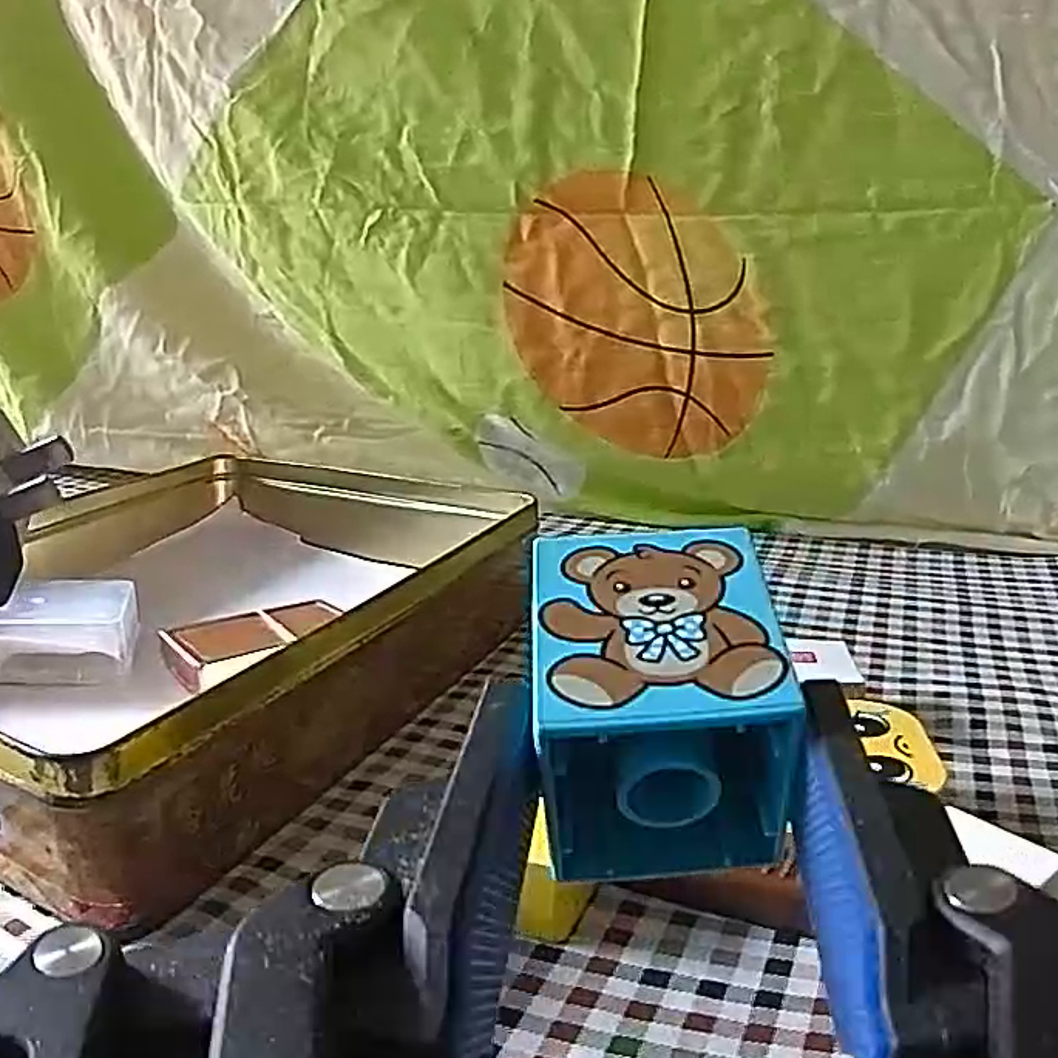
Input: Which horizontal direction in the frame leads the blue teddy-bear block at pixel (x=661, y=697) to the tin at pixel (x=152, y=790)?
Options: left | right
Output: left
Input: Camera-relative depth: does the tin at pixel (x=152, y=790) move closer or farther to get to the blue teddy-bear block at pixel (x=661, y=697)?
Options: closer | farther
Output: closer
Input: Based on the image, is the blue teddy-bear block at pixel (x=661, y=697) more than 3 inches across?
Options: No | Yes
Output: No
